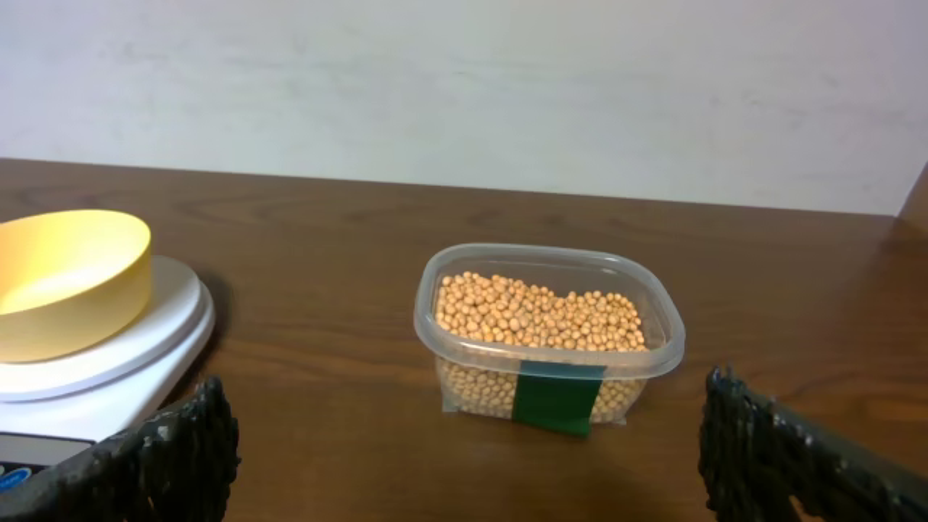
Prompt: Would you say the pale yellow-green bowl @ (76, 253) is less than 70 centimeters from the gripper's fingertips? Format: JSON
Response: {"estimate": true}

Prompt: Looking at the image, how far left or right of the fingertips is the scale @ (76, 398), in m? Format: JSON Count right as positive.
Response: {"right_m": -0.223}

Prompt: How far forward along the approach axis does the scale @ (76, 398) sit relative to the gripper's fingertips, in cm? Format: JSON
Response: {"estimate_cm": 13.8}

